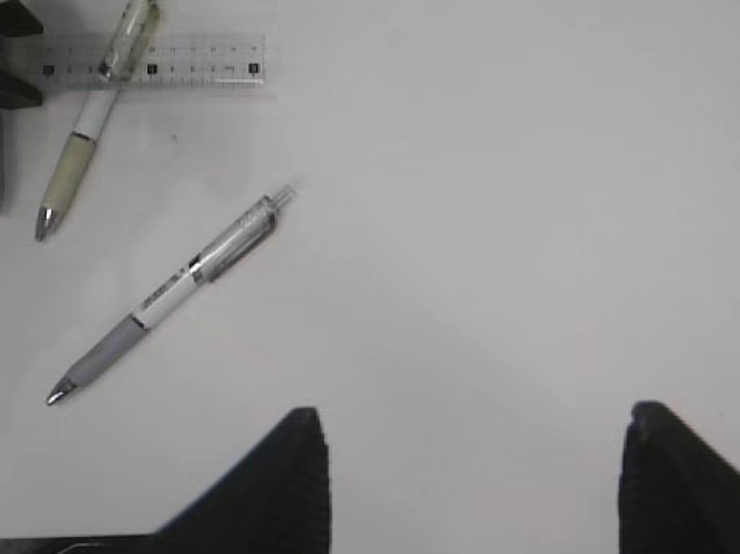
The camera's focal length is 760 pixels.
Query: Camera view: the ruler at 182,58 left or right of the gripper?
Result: Left!
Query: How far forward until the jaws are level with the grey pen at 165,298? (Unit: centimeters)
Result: 23.1 centimeters along the approach axis.
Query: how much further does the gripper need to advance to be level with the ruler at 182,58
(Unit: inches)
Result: 12.2 inches in the pointing direction.
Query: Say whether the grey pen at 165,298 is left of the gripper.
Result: yes
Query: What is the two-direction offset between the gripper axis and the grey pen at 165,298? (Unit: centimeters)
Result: Shift 14.3 centimeters left and 9.2 centimeters down.
